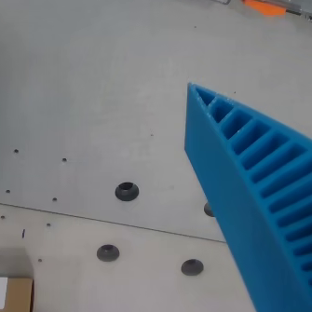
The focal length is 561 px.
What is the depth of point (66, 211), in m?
0.434
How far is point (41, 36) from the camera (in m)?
0.372
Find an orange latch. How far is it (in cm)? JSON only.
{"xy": [264, 7], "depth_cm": 34.6}
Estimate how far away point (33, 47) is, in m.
0.375
